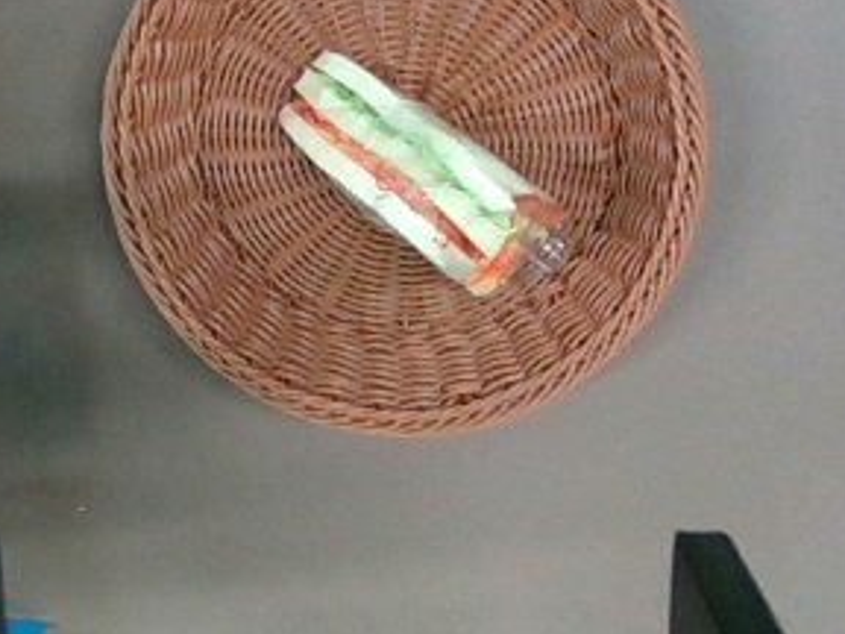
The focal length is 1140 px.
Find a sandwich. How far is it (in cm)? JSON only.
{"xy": [418, 171], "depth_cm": 50.9}
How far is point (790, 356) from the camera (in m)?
0.630
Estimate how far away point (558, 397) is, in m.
0.639
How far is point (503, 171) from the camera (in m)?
0.518
